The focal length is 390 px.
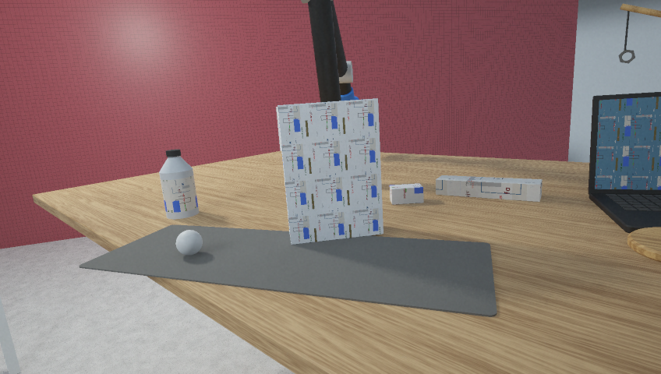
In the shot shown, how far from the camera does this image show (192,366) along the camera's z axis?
1720mm

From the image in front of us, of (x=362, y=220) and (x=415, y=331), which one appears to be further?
(x=362, y=220)

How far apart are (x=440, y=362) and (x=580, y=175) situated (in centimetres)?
85.4

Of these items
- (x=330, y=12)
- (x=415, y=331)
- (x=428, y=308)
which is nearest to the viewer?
(x=415, y=331)

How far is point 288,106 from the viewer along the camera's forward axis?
1.904 feet

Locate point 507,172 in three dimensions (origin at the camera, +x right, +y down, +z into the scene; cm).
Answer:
(49.1, -4.0, 106.7)

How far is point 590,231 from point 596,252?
8.6 centimetres

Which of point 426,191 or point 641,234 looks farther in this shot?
point 426,191

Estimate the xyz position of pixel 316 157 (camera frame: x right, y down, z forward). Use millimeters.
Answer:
(-21, -46, 603)

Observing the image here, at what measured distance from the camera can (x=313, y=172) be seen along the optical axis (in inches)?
23.89

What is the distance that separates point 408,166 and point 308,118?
0.74 meters

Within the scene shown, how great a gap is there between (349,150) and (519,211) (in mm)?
359

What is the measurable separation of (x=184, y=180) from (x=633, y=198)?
0.88 meters

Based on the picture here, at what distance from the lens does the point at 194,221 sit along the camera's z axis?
804 mm

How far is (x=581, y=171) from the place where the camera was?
1.01 m

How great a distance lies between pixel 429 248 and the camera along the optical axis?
57.1 cm

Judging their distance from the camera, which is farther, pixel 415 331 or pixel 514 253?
pixel 514 253

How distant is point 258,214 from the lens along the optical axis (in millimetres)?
823

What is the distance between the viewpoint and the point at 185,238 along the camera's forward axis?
0.59 metres

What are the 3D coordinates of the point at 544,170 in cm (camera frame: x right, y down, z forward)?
(59.1, -4.6, 106.4)

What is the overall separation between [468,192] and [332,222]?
0.37 m

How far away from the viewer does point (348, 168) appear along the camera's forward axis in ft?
2.01

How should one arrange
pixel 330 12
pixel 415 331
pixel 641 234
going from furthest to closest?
pixel 330 12 > pixel 641 234 > pixel 415 331
